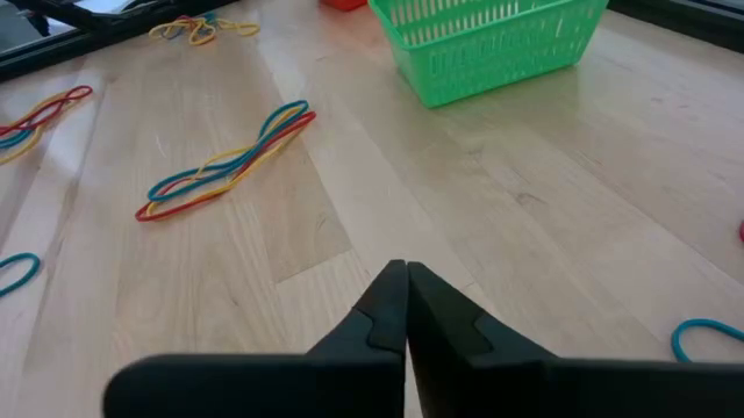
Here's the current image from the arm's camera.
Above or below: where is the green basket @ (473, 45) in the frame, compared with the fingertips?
The green basket @ (473, 45) appears above the fingertips in the frame.
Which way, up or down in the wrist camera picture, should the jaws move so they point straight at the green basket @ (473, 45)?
Direction: up.
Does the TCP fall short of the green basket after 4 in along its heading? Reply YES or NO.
YES.
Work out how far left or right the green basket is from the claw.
2.2 in to the right, approximately.
